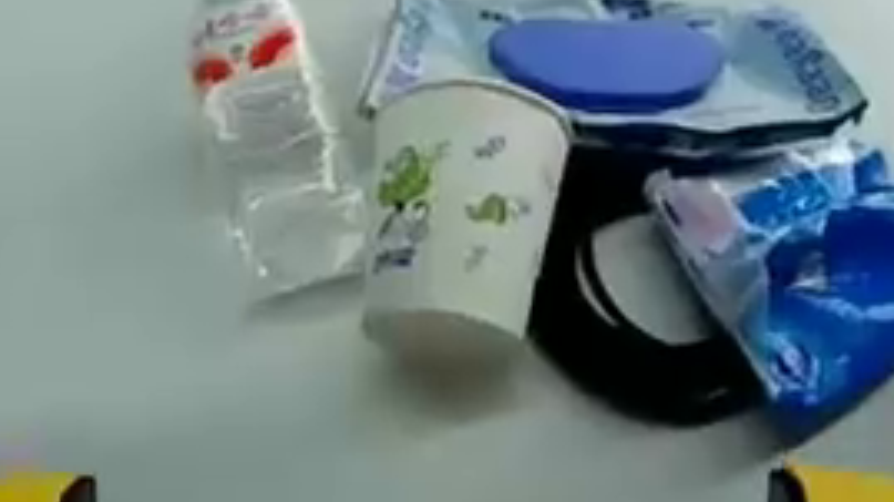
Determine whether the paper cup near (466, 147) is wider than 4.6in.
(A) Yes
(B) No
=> B
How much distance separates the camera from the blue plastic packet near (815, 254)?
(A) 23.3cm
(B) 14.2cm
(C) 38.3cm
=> A
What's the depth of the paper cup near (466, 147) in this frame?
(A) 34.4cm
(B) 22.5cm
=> B
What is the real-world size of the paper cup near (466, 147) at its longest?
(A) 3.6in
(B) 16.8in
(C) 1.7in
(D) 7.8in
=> A
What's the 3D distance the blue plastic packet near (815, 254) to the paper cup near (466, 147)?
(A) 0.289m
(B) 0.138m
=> B
